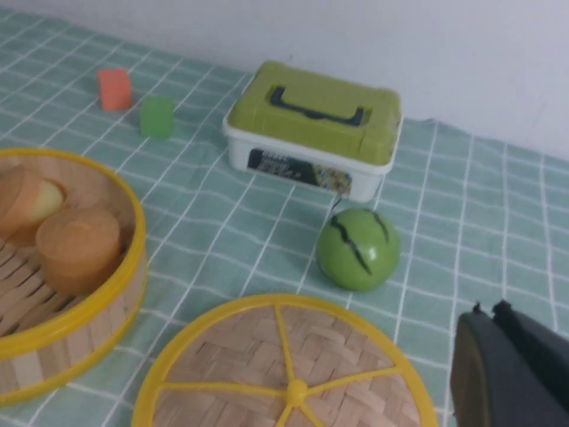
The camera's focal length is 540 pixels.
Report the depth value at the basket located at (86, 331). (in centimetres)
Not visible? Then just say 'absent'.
40.3
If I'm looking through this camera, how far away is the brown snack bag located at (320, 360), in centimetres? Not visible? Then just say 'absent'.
absent
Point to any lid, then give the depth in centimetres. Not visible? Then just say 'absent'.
(240, 361), 41.5 centimeters
